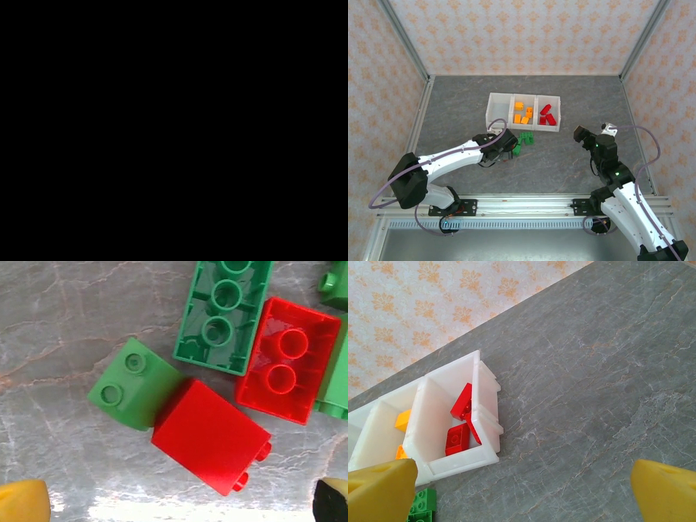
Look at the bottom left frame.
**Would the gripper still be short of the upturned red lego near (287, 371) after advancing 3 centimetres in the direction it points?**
yep

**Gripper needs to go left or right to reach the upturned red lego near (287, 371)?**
right

